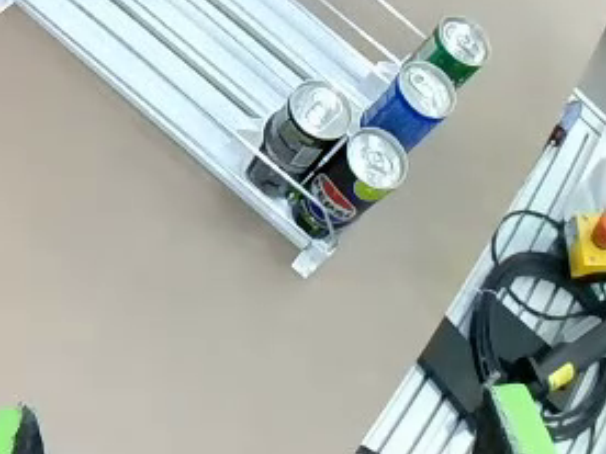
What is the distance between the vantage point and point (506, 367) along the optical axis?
90.1 centimetres

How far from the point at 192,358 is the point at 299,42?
33.3 cm

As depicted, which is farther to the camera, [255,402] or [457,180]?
[457,180]

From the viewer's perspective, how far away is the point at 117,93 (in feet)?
2.218

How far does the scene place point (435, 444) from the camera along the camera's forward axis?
84.0 centimetres

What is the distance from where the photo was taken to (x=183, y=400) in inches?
23.71

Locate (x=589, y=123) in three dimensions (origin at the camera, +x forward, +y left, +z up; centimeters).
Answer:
(112.1, -42.6, 14.7)

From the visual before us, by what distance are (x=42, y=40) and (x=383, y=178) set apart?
32.6 cm

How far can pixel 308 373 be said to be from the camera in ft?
2.137

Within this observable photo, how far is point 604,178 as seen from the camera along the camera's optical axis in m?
1.055

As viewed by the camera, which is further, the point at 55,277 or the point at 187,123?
the point at 187,123

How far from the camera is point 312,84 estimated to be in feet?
1.978

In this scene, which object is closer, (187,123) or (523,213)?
(187,123)

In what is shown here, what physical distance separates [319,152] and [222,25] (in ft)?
0.702

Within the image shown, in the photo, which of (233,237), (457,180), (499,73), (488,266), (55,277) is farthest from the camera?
(488,266)

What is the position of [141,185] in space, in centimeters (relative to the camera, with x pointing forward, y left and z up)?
(65.4, 13.4, 3.5)

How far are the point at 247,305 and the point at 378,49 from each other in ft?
1.056

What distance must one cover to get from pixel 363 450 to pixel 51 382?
34.7 centimetres

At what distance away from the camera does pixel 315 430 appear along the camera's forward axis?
0.636 metres

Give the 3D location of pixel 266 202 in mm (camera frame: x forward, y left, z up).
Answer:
(684, 31, 21)

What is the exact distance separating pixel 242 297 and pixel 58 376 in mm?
166

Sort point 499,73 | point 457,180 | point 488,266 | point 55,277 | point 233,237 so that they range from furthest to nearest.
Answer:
point 488,266 → point 499,73 → point 457,180 → point 233,237 → point 55,277

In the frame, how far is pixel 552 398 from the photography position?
880 mm
